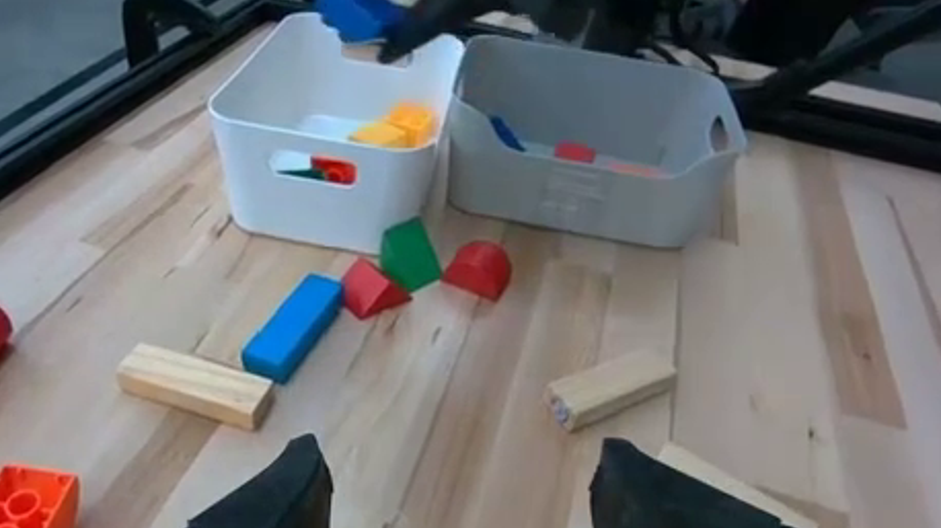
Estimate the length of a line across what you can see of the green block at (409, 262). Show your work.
Actual size ~ 4.0 cm
Edge pixels: (393, 229), (421, 286)
Size in the image = sqrt((421 - 393)**2 + (286 - 229)**2) = 64 px
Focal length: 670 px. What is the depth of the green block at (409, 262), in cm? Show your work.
Depth = focal length * actual size / size in the image = 670 * 4.0 / 64 = 41.9 cm
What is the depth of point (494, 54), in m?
0.526
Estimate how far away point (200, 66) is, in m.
0.623
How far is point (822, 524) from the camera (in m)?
0.323
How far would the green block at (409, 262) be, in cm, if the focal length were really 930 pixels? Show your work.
Depth = focal length * actual size / size in the image = 930 * 4.0 / 64 = 58.1 cm
